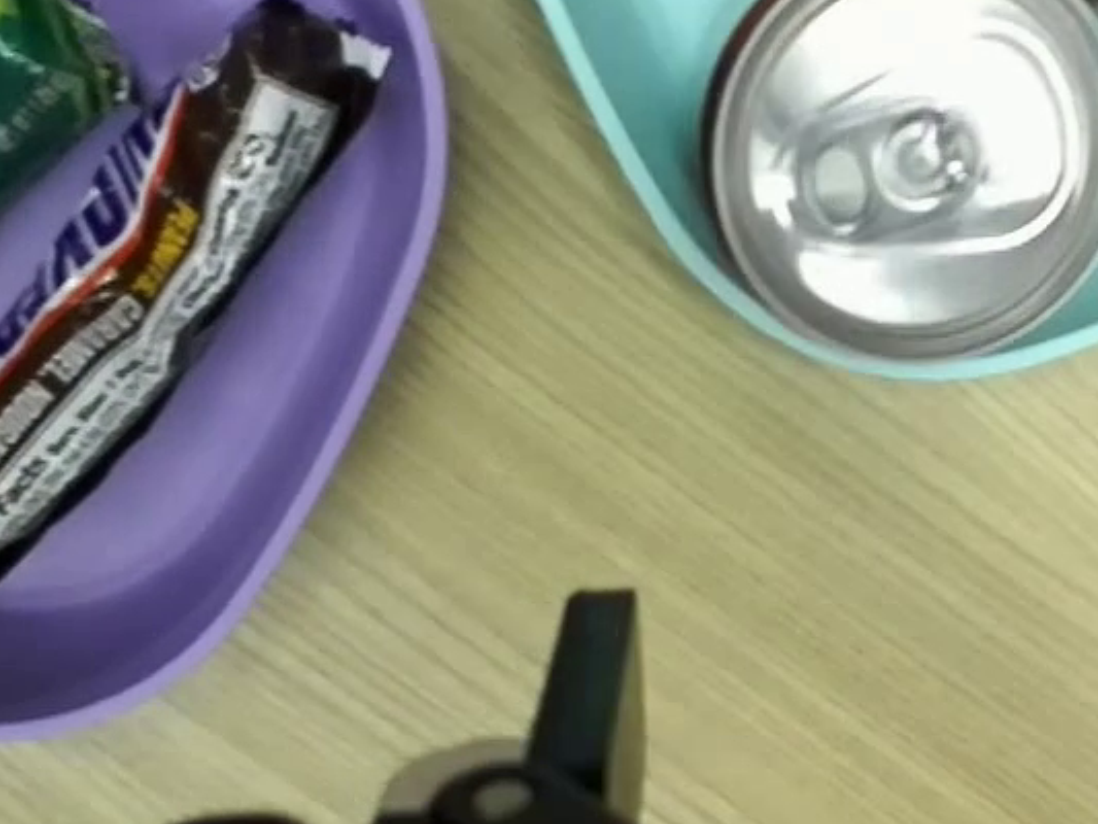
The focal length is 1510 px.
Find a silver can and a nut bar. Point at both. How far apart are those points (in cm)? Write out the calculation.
Silver can: at (909, 104), depth ≈ 18.9 cm
Nut bar: at (223, 155), depth ≈ 25.9 cm
Gap in the image plane ≈ 11.1 cm
Depth gap = 25.9 - 18.9 = 7.0 cm
Total distance = sqrt(gap in the image plane^2 + depth gap^2) = sqrt(11.1^2 + 7.0^2) = 13.1 cm
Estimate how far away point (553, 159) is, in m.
0.29
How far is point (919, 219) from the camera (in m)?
0.19
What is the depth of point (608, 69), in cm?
26.3
